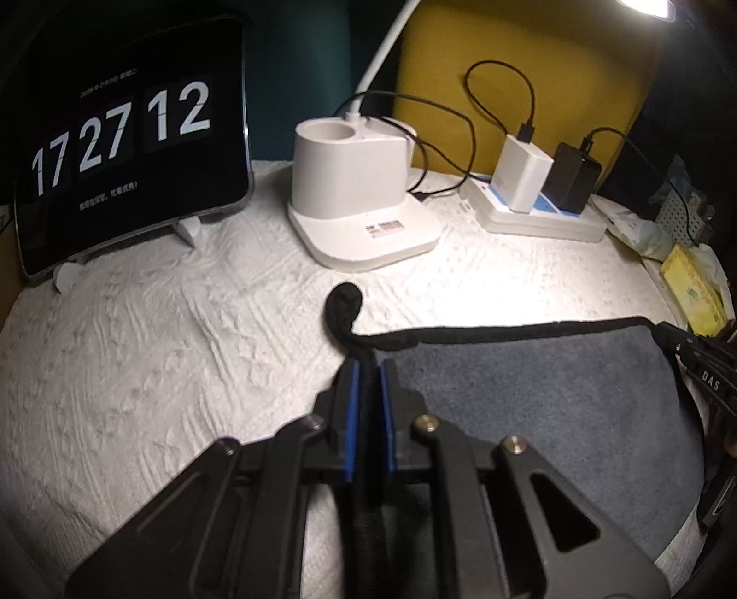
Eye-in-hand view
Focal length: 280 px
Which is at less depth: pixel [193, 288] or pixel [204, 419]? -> Pixel [204, 419]
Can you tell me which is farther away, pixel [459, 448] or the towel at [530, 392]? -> The towel at [530, 392]
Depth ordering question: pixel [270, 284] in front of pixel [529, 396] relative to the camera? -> No
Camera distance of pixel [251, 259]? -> ~17.6 cm
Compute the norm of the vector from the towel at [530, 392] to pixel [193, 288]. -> ~20.5 cm
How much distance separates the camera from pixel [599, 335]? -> ~15.3 cm
